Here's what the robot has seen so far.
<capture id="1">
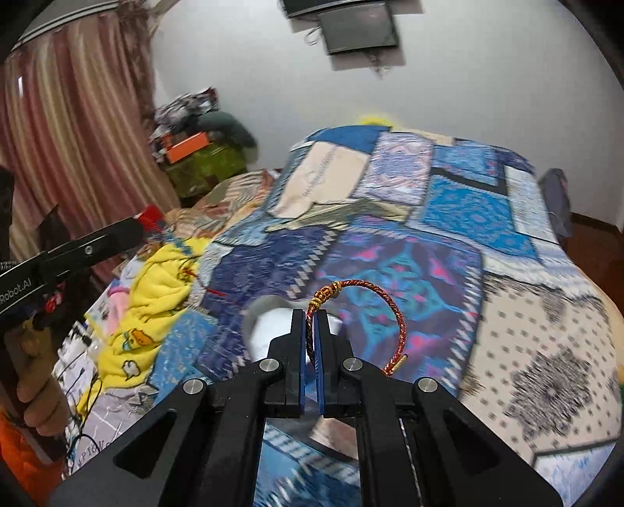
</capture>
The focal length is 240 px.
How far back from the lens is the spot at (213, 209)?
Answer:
101.4 centimeters
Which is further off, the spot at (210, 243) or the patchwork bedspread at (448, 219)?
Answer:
the spot at (210, 243)
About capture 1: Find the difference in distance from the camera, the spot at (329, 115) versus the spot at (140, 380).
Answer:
92.1 centimeters
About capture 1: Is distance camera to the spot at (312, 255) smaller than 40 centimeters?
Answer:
yes
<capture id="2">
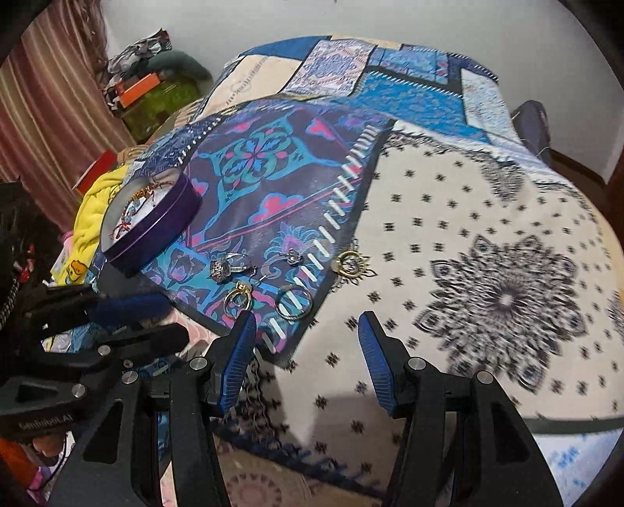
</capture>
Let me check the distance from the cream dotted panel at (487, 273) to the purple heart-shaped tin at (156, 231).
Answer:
23.1 centimeters
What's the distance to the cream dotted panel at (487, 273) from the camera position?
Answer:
11.3 centimeters
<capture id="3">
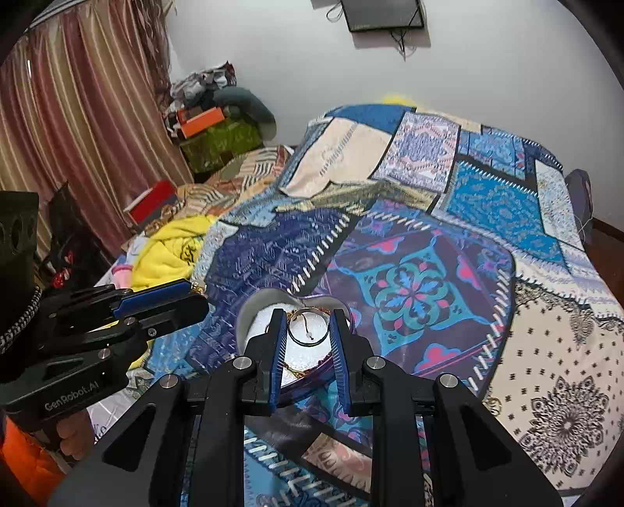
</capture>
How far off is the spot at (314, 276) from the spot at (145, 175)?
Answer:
177.6 centimeters
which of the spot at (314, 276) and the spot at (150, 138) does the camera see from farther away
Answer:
the spot at (150, 138)
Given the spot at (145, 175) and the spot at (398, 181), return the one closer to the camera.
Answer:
the spot at (398, 181)
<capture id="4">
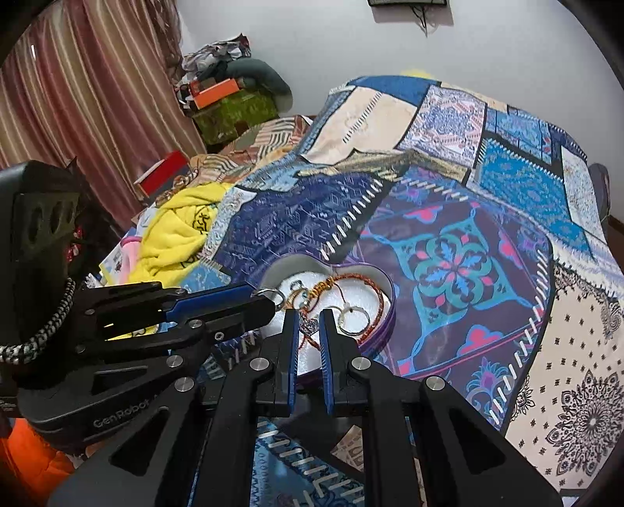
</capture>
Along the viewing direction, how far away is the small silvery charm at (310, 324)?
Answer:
15.9 centimeters
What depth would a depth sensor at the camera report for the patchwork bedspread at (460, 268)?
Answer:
16.7 centimeters
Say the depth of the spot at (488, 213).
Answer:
18.9 centimeters
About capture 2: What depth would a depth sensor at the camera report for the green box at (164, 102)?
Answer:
110.4 centimeters
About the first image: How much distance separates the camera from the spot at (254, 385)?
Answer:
6.8 centimeters
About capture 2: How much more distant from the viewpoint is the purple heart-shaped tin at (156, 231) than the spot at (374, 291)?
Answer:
2.6 centimeters
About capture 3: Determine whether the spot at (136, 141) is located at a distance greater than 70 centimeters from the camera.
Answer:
yes
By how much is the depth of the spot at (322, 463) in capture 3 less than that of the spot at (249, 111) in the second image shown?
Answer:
12.5 centimeters
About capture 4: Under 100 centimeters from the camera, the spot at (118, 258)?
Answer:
yes
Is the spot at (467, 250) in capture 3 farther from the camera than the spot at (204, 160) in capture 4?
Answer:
no
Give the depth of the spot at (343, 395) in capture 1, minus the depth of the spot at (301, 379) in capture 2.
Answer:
-4.2 centimeters
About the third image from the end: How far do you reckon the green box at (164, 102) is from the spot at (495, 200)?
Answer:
170.9 centimeters
